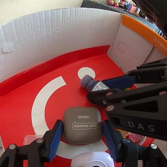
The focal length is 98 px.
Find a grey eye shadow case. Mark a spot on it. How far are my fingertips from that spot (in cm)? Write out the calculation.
Where the fingertips would meet: pixel (81, 121), depth ≈ 13.1 cm
Grey eye shadow case: pixel (82, 127), depth ≈ 10.8 cm
Forward = object depth - fingertip depth = 10.8 - 13.1 = -2.3 cm
Right of the fingertips ≈ 0.2 cm
Down from the fingertips ≈ 0.1 cm
Straight-line distance = √(forward² + right² + down²) = √((-2.3)² + 0.2² + 0.1²) = 2.3 cm
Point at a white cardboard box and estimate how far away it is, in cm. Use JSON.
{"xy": [34, 39], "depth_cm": 9.4}
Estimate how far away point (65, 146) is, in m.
0.11
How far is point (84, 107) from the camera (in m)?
0.12
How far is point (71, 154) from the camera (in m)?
0.11
